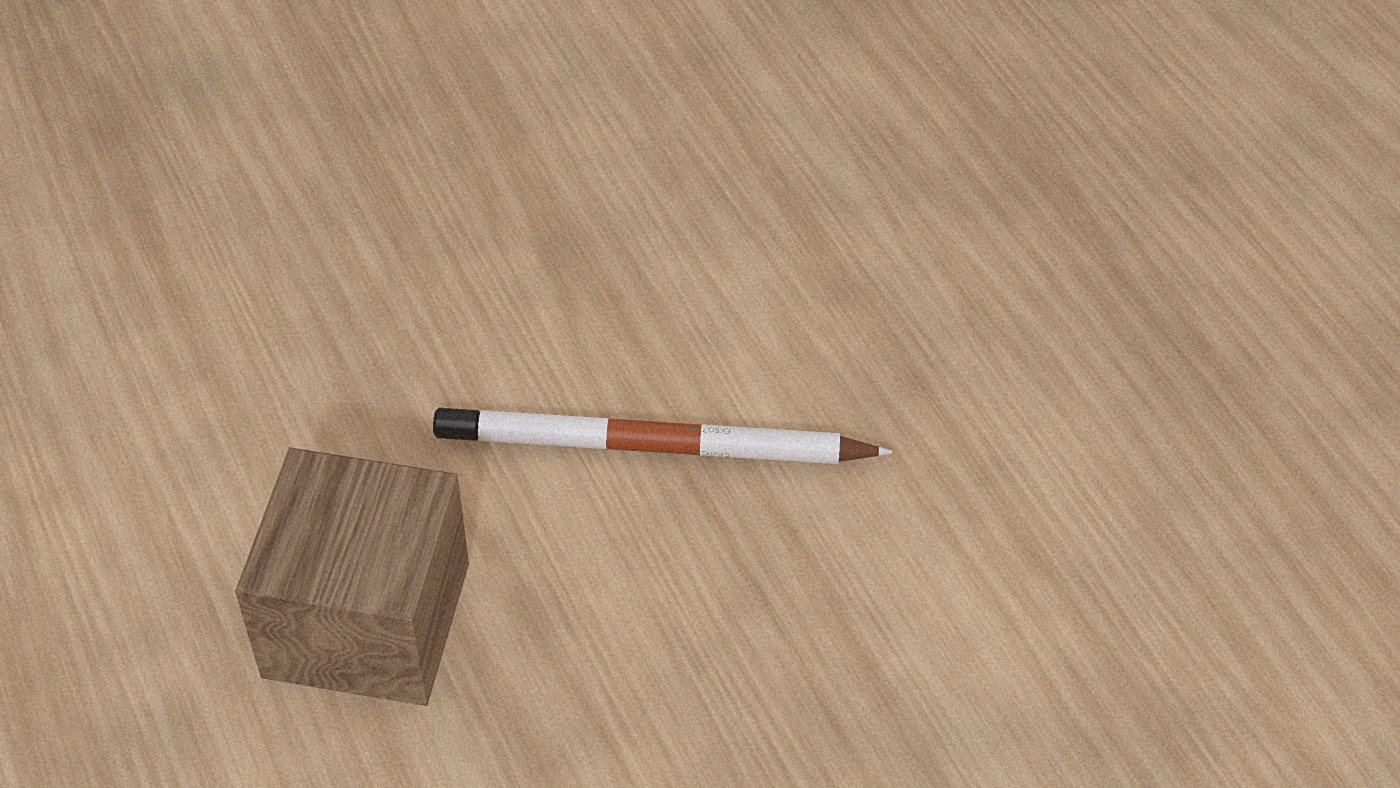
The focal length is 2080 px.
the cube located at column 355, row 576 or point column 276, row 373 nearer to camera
the cube located at column 355, row 576
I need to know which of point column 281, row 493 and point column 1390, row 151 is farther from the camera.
point column 1390, row 151
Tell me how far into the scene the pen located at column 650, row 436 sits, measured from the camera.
65.2 centimeters
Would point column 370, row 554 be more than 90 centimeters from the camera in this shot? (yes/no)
no
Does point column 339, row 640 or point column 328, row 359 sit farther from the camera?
point column 328, row 359
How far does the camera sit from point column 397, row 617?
56.3 centimeters
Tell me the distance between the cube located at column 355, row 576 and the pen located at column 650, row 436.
11.9 centimeters
